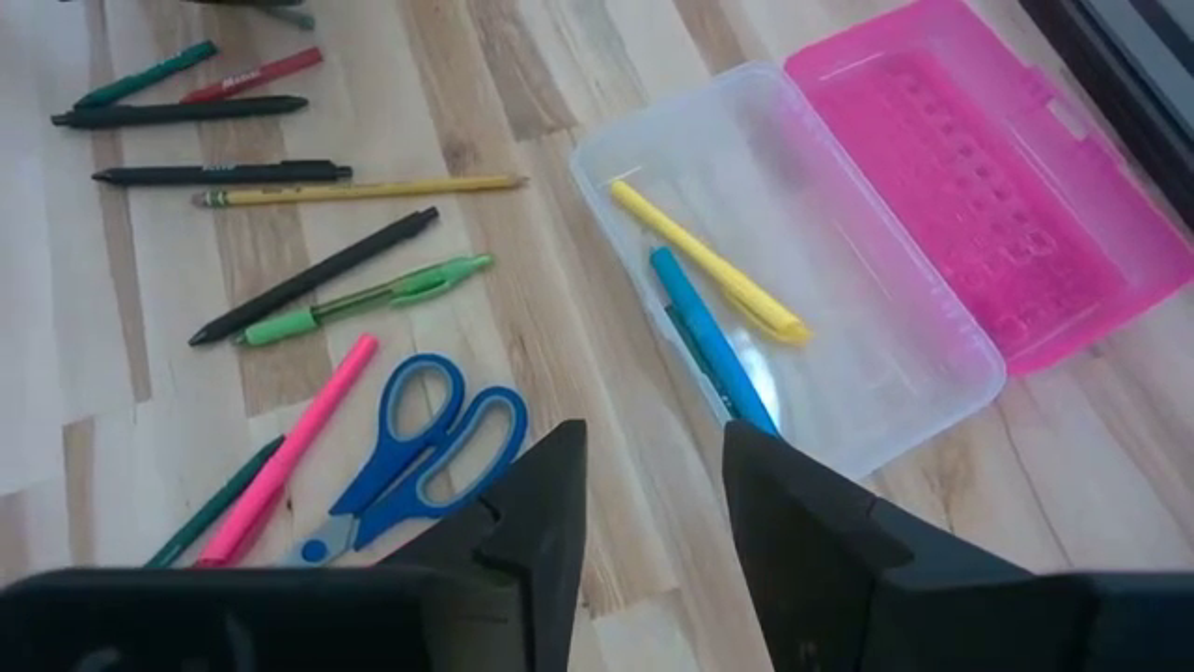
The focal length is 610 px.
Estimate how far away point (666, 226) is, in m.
0.33
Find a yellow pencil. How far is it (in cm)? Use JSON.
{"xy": [329, 193], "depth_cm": 34.3}
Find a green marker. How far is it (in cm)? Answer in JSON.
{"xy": [433, 280], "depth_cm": 32.4}
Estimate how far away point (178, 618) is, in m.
0.04
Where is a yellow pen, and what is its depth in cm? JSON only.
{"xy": [765, 310], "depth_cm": 31.6}
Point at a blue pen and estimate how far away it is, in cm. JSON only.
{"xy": [691, 307], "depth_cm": 31.6}
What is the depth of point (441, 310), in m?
0.33
